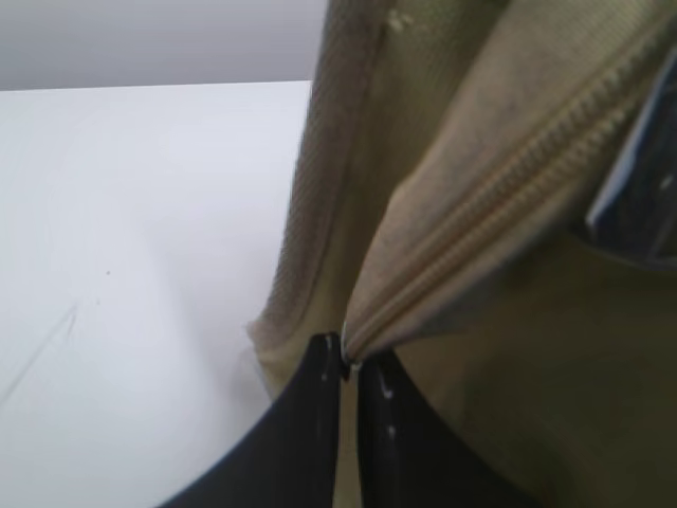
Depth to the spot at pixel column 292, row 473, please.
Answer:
~6.8 centimeters
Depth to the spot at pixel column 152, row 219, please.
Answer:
~24.2 centimeters
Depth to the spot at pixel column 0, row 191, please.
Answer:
~24.0 centimeters
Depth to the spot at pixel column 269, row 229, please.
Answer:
~25.0 centimeters
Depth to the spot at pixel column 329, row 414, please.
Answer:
~8.5 centimeters
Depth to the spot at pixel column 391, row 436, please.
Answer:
~7.8 centimeters
